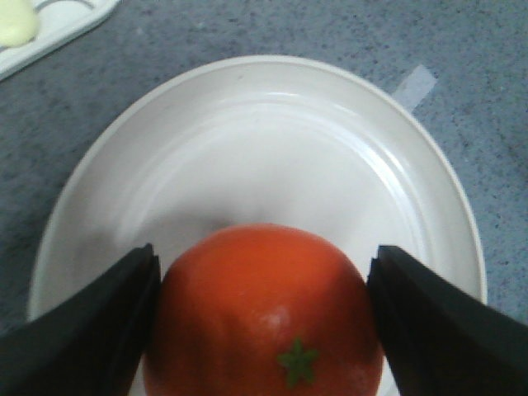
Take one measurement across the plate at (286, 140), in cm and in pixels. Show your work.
Physical size ~ 18.0 cm
Opposite edges: (63, 190), (455, 175)
Size in pixels = sqrt((455 - 63)**2 + (190 - 175)**2) = 392 px
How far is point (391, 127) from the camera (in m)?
0.210
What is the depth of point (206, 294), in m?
0.099
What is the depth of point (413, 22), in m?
0.258
